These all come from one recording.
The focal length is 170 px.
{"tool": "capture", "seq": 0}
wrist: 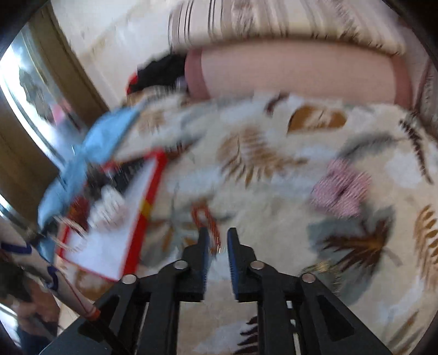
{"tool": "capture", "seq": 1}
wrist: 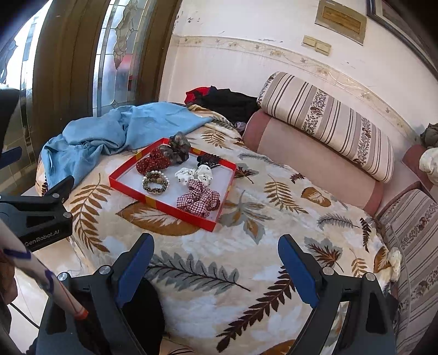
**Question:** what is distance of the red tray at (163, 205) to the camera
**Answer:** 322 mm

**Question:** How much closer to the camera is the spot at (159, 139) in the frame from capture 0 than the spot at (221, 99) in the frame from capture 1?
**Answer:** 456 mm

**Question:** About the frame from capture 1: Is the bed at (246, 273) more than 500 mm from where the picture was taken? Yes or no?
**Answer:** no

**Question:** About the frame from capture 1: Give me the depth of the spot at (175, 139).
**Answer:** 467 mm

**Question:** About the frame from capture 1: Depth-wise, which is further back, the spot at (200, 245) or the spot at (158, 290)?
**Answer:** the spot at (200, 245)

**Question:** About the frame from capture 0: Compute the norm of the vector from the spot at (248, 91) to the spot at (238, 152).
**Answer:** 281 mm

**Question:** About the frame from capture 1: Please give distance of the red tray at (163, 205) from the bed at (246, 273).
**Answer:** 206 mm

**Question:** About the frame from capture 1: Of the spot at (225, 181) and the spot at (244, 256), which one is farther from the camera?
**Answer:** the spot at (225, 181)

